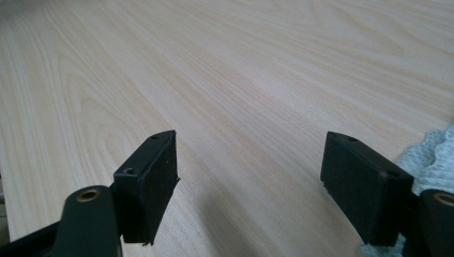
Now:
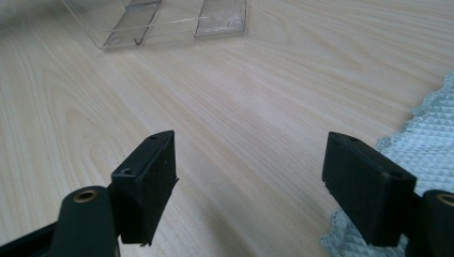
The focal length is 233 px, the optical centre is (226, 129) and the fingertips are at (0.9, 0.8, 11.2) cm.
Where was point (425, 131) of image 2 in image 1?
out of view
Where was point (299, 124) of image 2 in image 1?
[331, 115]
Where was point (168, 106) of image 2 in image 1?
[186, 94]
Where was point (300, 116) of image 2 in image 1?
[332, 105]
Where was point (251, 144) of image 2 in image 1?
[277, 135]
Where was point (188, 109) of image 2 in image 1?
[208, 97]
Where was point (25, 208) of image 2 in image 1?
[42, 198]
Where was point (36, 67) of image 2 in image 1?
[52, 54]
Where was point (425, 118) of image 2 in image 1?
out of view
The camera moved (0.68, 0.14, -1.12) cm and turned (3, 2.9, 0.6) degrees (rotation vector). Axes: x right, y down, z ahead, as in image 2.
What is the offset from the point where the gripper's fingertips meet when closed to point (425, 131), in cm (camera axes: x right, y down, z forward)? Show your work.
Same point in image 1: out of view, so can't triangulate
Depth by eye ~ 11.1 cm
Right of the camera = (x - centre x) * depth / focal length = (425 - 226) * 11.1 / 233 = 9.5 cm
Down from the camera = (y - centre y) * depth / focal length = (131 - 129) * 11.1 / 233 = 0.1 cm
From the fingertips = (right, down, depth) - fingertips = (9.5, 0.1, 11.1) - (0.9, 0.8, 11.2) = (8.6, -0.7, -0.1) cm
If I closed now, would that point be between the fingertips? no
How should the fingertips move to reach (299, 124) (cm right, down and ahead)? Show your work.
Same point in image 1: (331, 115)
Lens distortion: small
Corrected for the turn = (331, 115) rotated by (-3, -2.9, -0.6) degrees = (317, 126)
Parallax in x = 317 - 299 = 18 px
Pixels from centre = 317 - 226 = 91 px
Depth = (focal length * move right - pixels from centre * move ahead) / parallax = (233 * 0.68 - 91 * (-1.12)) / 18 = (158.44 - (-101.92)) / 18 = 260.36 / 18 = 14.5 cm
Right of the camera = (x - centre x) * depth / focal length = (299 - 226) * 14.5 / 233 = 4.5 cm
Down from the camera = (y - centre y) * depth / focal length = (124 - 129) * 14.5 / 233 = -0.3 cm
From the fingertips = (right, down, depth) - fingertips = (4.5, -0.3, 14.5) - (0.9, 0.8, 11.2) = (3.6, -1.1, 3.3) cm
If I closed now, would that point be between the fingertips? no
